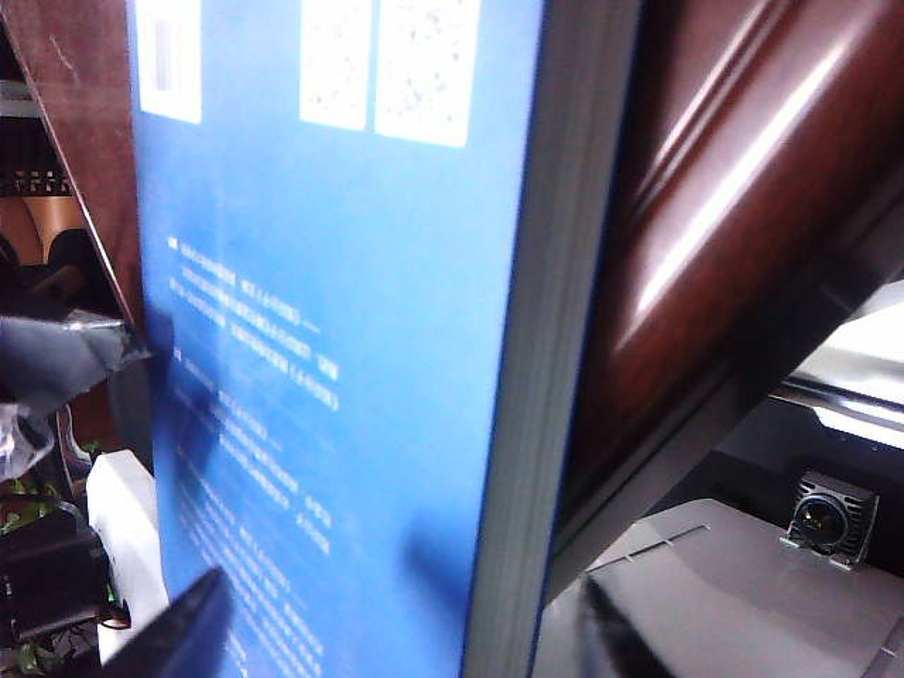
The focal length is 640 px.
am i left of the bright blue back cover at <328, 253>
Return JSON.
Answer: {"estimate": false}
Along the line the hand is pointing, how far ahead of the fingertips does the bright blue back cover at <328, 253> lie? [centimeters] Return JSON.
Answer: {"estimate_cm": 3.5}
